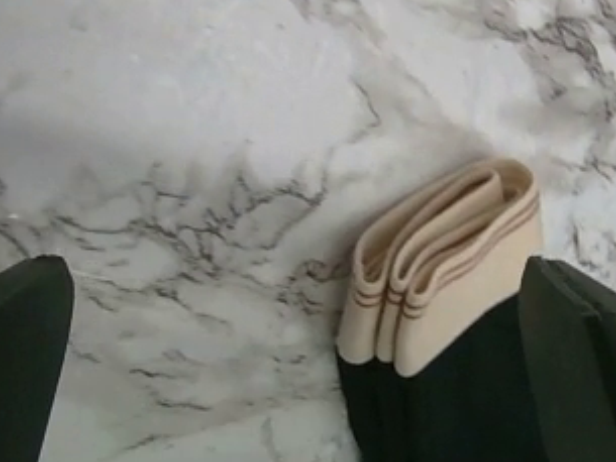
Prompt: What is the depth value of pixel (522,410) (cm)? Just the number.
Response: 30.0

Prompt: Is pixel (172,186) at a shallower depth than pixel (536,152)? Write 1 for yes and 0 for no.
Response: 1

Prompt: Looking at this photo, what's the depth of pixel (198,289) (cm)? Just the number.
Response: 21.4

